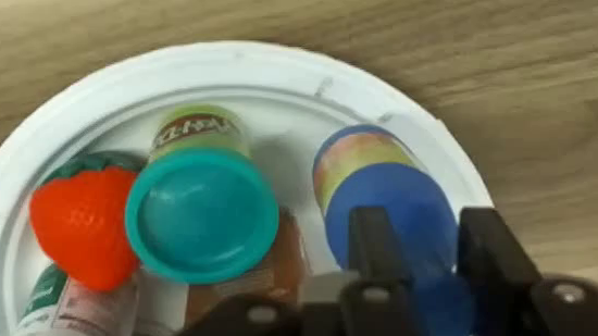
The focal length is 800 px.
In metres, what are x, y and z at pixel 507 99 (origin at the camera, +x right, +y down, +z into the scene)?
(0.081, -0.027, 0.314)

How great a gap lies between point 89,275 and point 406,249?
0.144 m

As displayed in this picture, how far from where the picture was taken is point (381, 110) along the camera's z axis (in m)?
0.292

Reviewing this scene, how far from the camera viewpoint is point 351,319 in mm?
121

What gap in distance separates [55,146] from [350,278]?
17.7cm

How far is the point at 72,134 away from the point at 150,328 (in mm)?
95

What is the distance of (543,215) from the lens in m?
0.335

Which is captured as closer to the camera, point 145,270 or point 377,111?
point 377,111

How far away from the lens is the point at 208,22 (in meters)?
0.295

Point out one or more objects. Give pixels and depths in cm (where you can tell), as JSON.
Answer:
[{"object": "bottle", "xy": [383, 190]}, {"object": "white plate", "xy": [225, 60], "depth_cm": 28.0}]

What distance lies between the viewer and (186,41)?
29.7cm

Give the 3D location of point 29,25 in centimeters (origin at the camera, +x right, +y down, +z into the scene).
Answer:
(-9.9, -5.2, 29.1)

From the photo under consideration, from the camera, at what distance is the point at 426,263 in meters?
0.174

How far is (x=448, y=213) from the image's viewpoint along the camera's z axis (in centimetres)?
19.5

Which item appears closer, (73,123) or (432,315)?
(432,315)

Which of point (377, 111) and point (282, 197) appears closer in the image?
point (377, 111)

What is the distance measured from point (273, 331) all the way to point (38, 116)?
0.641 feet

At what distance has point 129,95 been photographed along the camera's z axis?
0.283m
